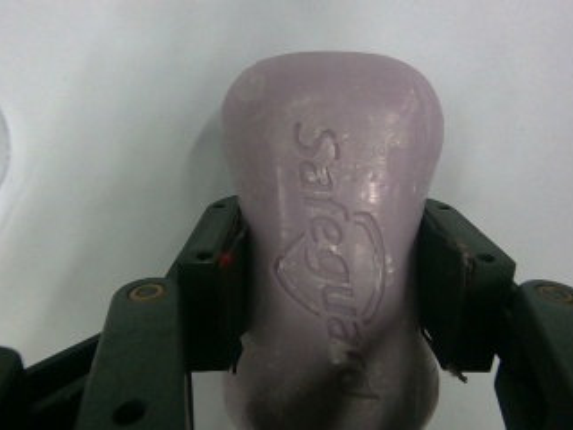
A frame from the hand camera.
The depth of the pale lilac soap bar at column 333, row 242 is 7.2 centimetres.
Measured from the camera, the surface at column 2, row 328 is 12.9 centimetres away.
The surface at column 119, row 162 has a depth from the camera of 12.3 centimetres.
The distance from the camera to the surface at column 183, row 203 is 12.2 centimetres.
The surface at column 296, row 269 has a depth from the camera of 7.3 centimetres.
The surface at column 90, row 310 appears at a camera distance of 12.6 centimetres.
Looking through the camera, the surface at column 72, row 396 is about 6.1 centimetres away.
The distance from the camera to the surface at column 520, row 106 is 11.3 centimetres.
